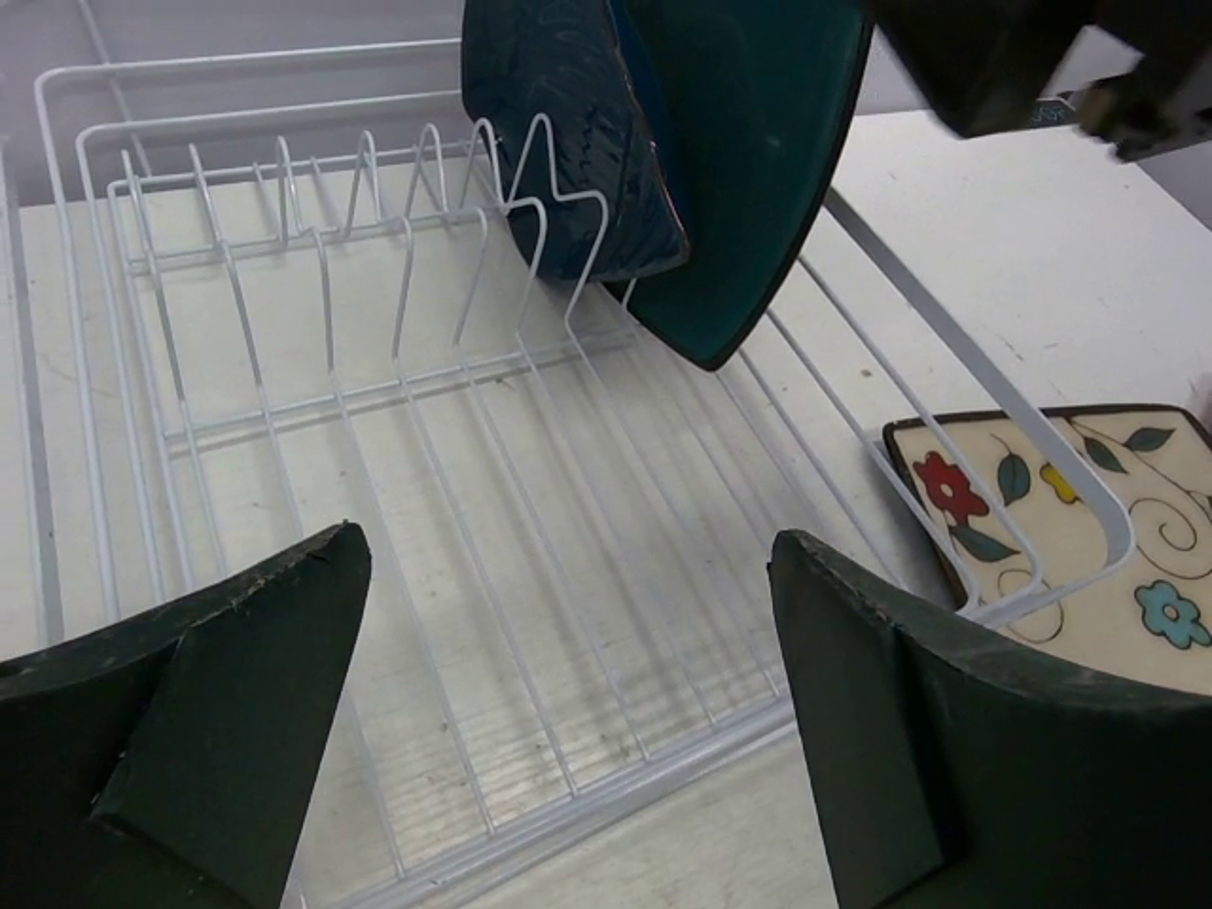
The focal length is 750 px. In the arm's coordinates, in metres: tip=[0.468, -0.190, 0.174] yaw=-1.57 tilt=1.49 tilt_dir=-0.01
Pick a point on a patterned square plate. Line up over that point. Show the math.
Patterned square plate: pixel (1139, 623)
Spot straight below the gripper: (491, 744)
Gap right in the picture ~ 0.304 m
Gap up in the picture ~ 0.069 m
Picture right, in the arm's axes = (cos(yaw), sin(yaw)) = (cos(-1.57), sin(-1.57)) = (0.001, -1.000)
Picture up, in the arm's axes = (-sin(yaw), cos(yaw)) = (1.000, 0.001)
Move = gap right * picture right + gap up * picture up = 0.304 * (0.001, -1.000) + 0.069 * (1.000, 0.001) = (0.069, -0.304) m
Goal = tip + move = (0.468, -0.190) + (0.069, -0.304) = (0.537, -0.494) m
Distance to move = sqrt(0.069**2 + (-0.304)**2) = 0.312 m
Lined up before the move (within 0.02 m)? 0.312 >= 0.02, so no
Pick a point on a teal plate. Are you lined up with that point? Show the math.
Teal plate: pixel (760, 76)
Spot straight below the gripper: (491, 744)
Gap right in the picture ~ 0.068 m
Gap up in the picture ~ 0.209 m
Picture right, in the arm's axes = (cos(yaw), sin(yaw)) = (cos(-1.57), sin(-1.57)) = (0.001, -1.000)
Picture up, in the arm's axes = (-sin(yaw), cos(yaw)) = (1.000, 0.001)
Move = gap right * picture right + gap up * picture up = 0.068 * (0.001, -1.000) + 0.209 * (1.000, 0.001) = (0.209, -0.068) m
Goal = tip + move = (0.468, -0.190) + (0.209, -0.068) = (0.677, -0.258) m
Distance to move = sqrt(0.209**2 + (-0.068)**2) = 0.220 m
Lined up (within 0.02 m)? 0.220 >= 0.02, so no
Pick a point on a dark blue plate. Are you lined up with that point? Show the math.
Dark blue plate: pixel (565, 61)
Spot straight below the gripper: (491, 744)
Gap right in the picture ~ -0.003 m
Gap up in the picture ~ 0.252 m
Picture right, in the arm's axes = (cos(yaw), sin(yaw)) = (cos(-1.57), sin(-1.57)) = (0.001, -1.000)
Picture up, in the arm's axes = (-sin(yaw), cos(yaw)) = (1.000, 0.001)
Move = gap right * picture right + gap up * picture up = -0.003 * (0.001, -1.000) + 0.252 * (1.000, 0.001) = (0.252, 0.003) m
Goal = tip + move = (0.468, -0.190) + (0.252, 0.003) = (0.720, -0.187) m
Distance to move = sqrt(0.252**2 + 0.003**2) = 0.252 m
Lined up (within 0.02 m)? 0.252 >= 0.02, so no
